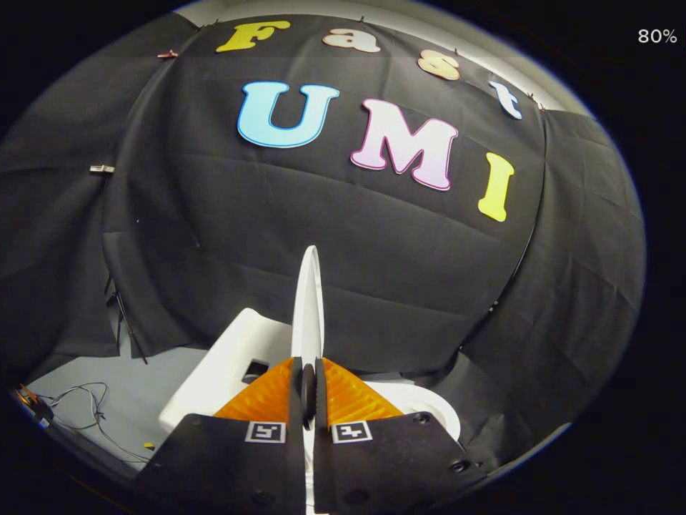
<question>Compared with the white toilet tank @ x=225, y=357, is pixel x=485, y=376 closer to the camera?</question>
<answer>No</answer>
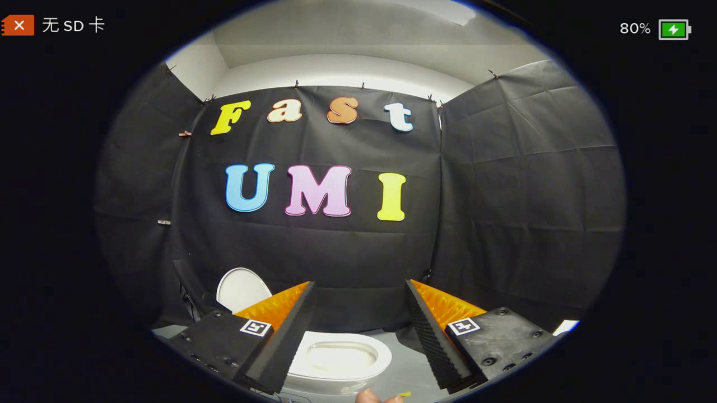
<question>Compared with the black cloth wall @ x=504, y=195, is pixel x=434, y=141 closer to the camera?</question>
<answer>No</answer>
